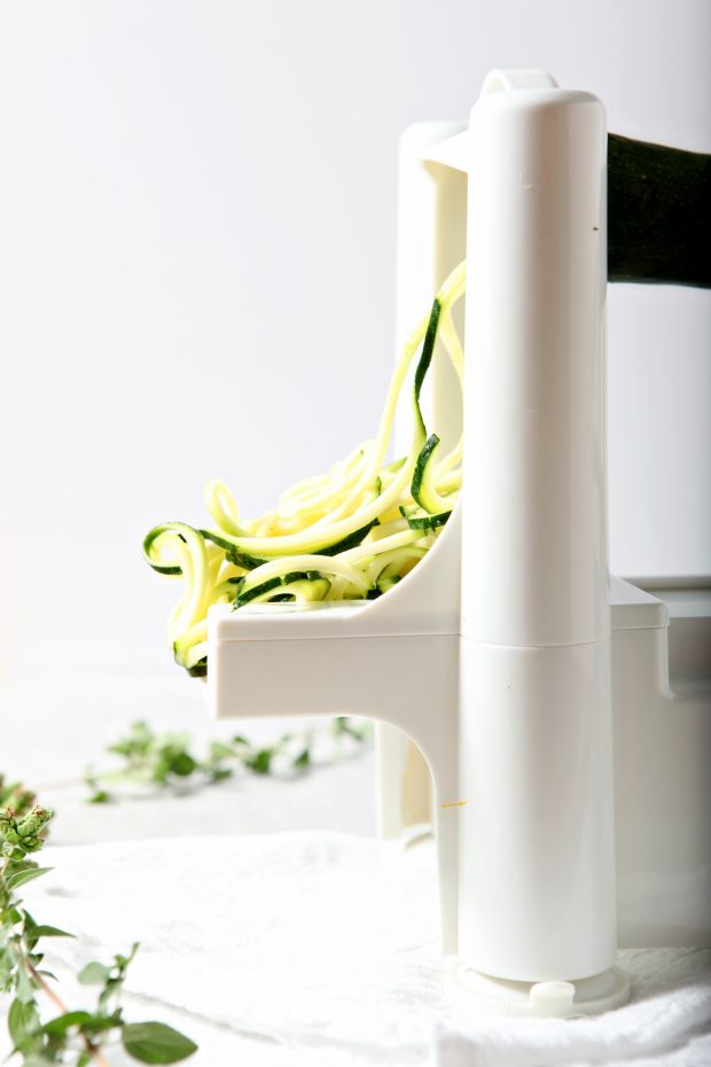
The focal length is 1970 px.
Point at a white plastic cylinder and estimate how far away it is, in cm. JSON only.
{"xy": [534, 543], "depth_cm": 43.4}
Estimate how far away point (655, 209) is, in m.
0.54
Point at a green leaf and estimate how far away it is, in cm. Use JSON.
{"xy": [156, 1043], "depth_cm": 39.6}
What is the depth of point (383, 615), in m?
0.45
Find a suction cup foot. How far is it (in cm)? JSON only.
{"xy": [537, 995], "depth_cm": 43.9}
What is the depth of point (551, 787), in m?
0.44
